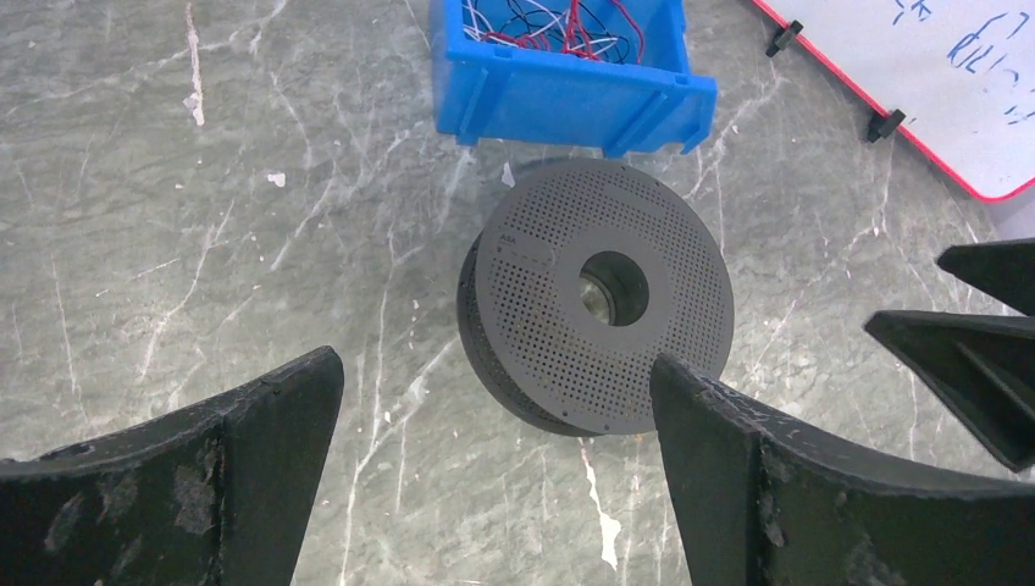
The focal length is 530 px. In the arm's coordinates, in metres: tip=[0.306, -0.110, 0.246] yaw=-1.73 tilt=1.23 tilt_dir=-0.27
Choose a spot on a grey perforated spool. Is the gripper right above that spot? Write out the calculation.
Grey perforated spool: pixel (591, 222)
Spot straight below the gripper: (401, 424)
Gap right in the picture ~ 0.113 m
Gap up in the picture ~ 0.140 m
Picture right, in the arm's axes = (cos(yaw), sin(yaw)) = (cos(-1.73), sin(-1.73)) = (-0.159, -0.987)
Picture up, in the arm's axes = (-sin(yaw), cos(yaw)) = (0.987, -0.159)
Move = gap right * picture right + gap up * picture up = 0.113 * (-0.159, -0.987) + 0.140 * (0.987, -0.159) = (0.120, -0.134) m
Goal = tip + move = (0.306, -0.110) + (0.120, -0.134) = (0.426, -0.244) m
Length of the move = sqrt(0.120**2 + (-0.134)**2) = 0.180 m
Lined up (within 0.02 m)? 0.180 >= 0.02, so no
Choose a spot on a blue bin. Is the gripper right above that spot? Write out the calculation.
Blue bin: pixel (519, 94)
Spot straight below the gripper: (401, 424)
Gap right in the picture ~ 0.056 m
Gap up in the picture ~ 0.231 m
Picture right, in the arm's axes = (cos(yaw), sin(yaw)) = (cos(-1.73), sin(-1.73)) = (-0.159, -0.987)
Picture up, in the arm's axes = (-sin(yaw), cos(yaw)) = (0.987, -0.159)
Move = gap right * picture right + gap up * picture up = 0.056 * (-0.159, -0.987) + 0.231 * (0.987, -0.159) = (0.219, -0.092) m
Goal = tip + move = (0.306, -0.110) + (0.219, -0.092) = (0.525, -0.202) m
Length of the move = sqrt(0.219**2 + (-0.092)**2) = 0.238 m
Lined up (within 0.02 m)? 0.238 >= 0.02, so no
